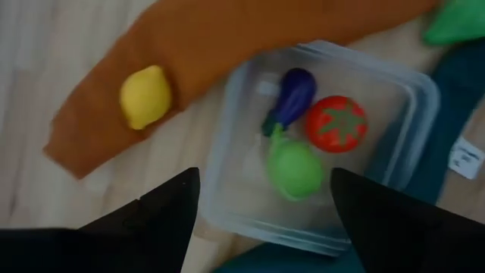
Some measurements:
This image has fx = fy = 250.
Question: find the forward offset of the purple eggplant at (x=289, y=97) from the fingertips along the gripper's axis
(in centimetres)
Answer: 13.4

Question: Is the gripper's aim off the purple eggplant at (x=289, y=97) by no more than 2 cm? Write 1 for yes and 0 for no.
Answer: 0

